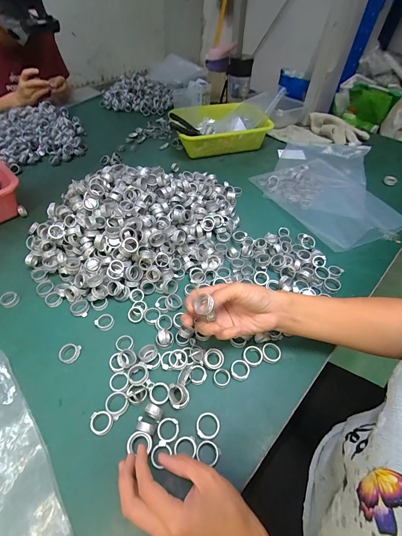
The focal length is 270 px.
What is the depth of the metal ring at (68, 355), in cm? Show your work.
Edge pixels: (58, 353), (80, 353)
Actual size ≈ 3.2 cm
Size in the image = 80 − 58 = 22 px
Distance from the camera = focal length × actual size ÷ size in the image = 270 × 3.2 ÷ 22 = 39.3 cm
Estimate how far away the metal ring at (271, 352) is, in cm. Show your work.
Edge pixels: (271, 342), (271, 363)
Actual size ≈ 3.0 cm
Size in the image = 363 − 342 = 21 px
Distance from the camera = focal length × actual size ÷ size in the image = 270 × 3.0 ÷ 21 = 38.6 cm
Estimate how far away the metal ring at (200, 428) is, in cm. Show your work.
Edge pixels: (208, 412), (208, 440)
Actual size ≈ 3.4 cm
Size in the image = 440 − 412 = 28 px
Distance from the camera = focal length × actual size ÷ size in the image = 270 × 3.4 ÷ 28 = 32.8 cm
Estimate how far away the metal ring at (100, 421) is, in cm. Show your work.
Edge pixels: (101, 410), (101, 435)
Actual size ≈ 3.1 cm
Size in the image = 435 − 410 = 25 px
Distance from the camera = focal length × actual size ÷ size in the image = 270 × 3.1 ÷ 25 = 33.5 cm
